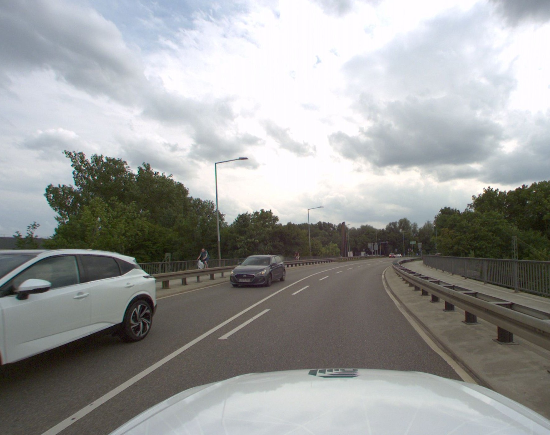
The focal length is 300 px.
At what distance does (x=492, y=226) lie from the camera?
52.6 meters

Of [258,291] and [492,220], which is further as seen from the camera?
[492,220]

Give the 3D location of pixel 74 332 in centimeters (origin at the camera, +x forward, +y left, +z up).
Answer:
(444, 263, -154)

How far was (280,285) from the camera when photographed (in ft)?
44.8

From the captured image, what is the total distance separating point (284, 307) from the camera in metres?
8.27

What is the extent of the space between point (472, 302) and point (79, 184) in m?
83.1

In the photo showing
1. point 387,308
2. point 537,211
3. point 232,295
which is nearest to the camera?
point 387,308

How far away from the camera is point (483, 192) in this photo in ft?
222

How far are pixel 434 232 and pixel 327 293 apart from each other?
211 feet

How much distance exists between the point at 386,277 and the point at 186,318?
41.4 feet

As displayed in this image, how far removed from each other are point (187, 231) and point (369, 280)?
4605 cm

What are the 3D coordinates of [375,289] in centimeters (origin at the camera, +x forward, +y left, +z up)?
(1193, -418, -294)

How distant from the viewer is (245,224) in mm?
50566

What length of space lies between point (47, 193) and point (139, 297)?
80.9 meters

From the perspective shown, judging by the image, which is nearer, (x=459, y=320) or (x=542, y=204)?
(x=459, y=320)

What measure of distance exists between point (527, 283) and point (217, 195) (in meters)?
21.4

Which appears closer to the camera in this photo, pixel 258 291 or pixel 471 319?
pixel 471 319

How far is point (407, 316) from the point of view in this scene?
256 inches

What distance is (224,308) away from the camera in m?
8.50

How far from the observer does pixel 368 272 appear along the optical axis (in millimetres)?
22558

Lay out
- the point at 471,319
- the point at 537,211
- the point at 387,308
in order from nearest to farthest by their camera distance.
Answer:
the point at 471,319 → the point at 387,308 → the point at 537,211

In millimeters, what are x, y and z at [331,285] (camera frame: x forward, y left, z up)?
(13492, -2628, -3099)

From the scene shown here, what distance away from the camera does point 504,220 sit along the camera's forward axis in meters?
51.8
